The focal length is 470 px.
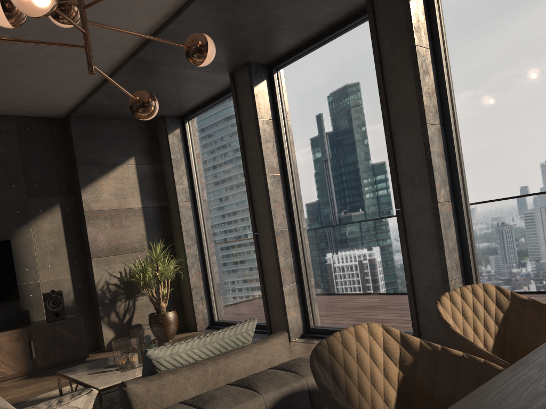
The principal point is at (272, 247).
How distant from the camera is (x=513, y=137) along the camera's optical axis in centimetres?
338

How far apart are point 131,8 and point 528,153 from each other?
316cm

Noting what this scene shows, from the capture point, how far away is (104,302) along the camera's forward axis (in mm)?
6027

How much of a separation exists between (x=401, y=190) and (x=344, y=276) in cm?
124

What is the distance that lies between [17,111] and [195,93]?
2108mm

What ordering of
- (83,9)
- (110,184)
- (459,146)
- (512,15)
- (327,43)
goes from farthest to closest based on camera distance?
(110,184), (327,43), (459,146), (512,15), (83,9)

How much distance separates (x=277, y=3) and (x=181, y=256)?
12.3 feet

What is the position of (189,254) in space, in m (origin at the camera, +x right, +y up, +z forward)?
(-1.16, -0.10, 6.50)

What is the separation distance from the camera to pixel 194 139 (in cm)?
649

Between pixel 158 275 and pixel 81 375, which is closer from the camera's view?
pixel 81 375

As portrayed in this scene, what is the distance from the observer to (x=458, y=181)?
3.69 meters

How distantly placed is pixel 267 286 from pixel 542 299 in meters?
2.74

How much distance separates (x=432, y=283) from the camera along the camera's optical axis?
371 centimetres

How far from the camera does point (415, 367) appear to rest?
4.49 ft

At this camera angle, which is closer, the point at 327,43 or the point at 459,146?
the point at 459,146

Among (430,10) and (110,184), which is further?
(110,184)

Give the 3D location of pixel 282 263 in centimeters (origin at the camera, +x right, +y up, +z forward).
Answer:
(11, -17, 505)

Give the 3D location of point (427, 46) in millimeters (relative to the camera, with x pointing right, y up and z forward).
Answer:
(1196, 1563, 3648)

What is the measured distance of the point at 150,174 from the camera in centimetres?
659

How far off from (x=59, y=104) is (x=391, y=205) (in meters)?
4.05

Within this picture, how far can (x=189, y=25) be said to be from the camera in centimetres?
398

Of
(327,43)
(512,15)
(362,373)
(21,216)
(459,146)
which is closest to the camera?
(362,373)

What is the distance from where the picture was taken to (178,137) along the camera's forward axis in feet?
21.5
